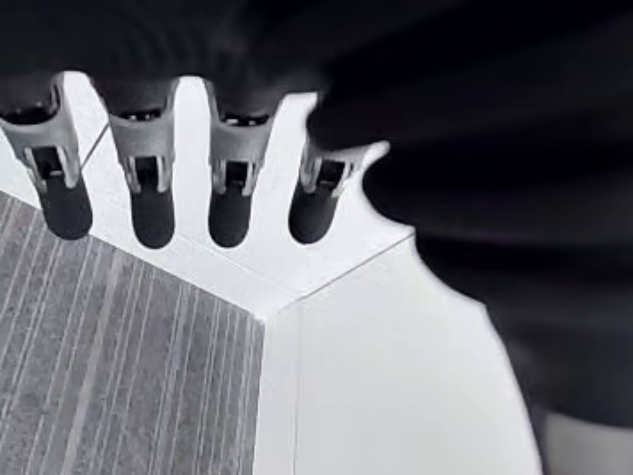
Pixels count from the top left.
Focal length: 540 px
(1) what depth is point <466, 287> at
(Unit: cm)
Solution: Close to 10.6 centimetres.
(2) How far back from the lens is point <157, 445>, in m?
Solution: The camera is 0.660 metres from point <157, 445>.
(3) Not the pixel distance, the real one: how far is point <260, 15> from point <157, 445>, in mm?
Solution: I get 692 millimetres.
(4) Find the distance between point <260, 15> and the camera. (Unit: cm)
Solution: Roughly 6.8 centimetres from the viewpoint.
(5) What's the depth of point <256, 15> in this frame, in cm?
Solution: 6.8 centimetres.
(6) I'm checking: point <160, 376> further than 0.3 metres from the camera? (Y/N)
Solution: Y.
